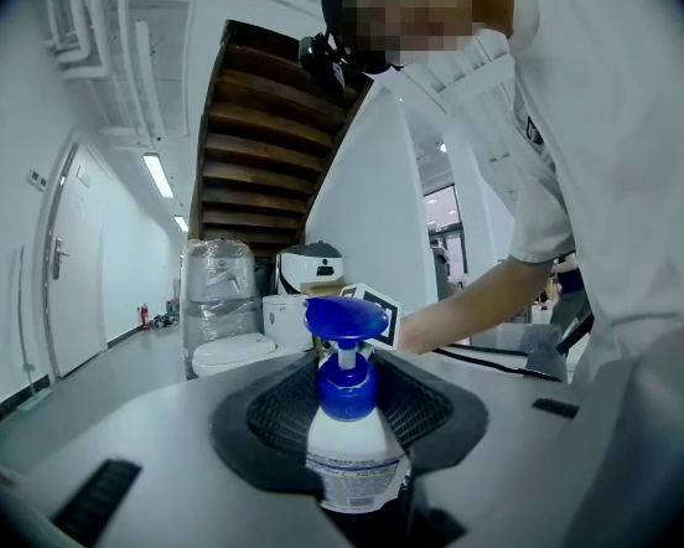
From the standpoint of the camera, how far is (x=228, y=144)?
126.8 centimetres

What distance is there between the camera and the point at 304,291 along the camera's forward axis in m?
1.27

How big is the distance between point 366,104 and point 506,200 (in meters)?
4.13

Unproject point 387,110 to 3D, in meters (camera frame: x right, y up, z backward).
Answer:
(0.389, 1.407, -1.256)

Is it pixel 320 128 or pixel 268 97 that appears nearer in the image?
pixel 268 97

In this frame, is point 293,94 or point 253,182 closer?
point 293,94

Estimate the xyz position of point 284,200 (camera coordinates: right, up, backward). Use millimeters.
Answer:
(-672, 850, -2017)

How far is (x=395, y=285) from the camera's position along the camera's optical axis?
52.17 inches

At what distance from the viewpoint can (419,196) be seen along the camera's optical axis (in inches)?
45.89

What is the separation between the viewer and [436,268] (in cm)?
167.3

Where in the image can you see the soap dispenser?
(348, 449)

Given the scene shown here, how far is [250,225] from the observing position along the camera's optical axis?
2.04 meters

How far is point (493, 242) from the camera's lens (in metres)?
1.42

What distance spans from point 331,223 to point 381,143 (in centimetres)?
99.2

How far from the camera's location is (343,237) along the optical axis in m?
1.85

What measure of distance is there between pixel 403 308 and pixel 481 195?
4.366ft

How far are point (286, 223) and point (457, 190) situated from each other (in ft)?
6.64

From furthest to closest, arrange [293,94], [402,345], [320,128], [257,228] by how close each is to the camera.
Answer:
[257,228] > [320,128] > [293,94] > [402,345]
